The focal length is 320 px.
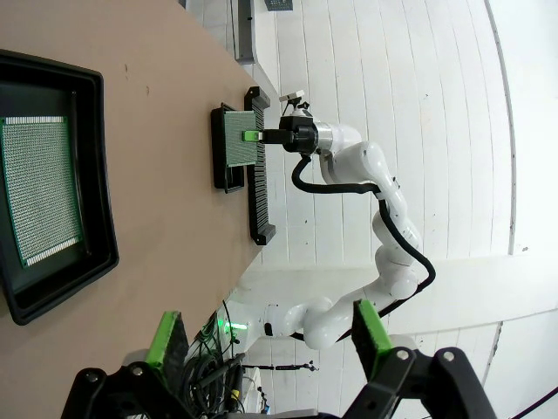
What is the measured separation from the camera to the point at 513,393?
6.321ft

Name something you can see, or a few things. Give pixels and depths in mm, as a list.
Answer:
- flat BCB [39,192]: 209 mm

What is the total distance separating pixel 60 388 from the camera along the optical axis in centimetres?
20.3

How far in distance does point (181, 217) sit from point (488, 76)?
7.638ft

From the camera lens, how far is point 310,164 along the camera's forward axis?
81.18 inches

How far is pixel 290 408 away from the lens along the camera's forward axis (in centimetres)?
233.2

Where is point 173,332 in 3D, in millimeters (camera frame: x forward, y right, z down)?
(119, -43, 49)

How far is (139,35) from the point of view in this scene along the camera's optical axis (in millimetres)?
342

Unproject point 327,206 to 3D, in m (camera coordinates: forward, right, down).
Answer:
(2.064, 0.326, -0.047)

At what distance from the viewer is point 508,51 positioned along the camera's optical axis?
168.4 centimetres

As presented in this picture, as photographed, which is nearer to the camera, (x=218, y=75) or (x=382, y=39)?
(x=218, y=75)

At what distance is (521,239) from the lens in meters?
1.815

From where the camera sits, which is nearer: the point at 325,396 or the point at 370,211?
the point at 370,211

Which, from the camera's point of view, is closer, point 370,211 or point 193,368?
point 193,368

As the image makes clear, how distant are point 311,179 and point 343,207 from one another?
277mm

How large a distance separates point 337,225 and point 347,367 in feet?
3.634

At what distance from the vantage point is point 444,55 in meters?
1.813

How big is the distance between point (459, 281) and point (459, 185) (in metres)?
0.672
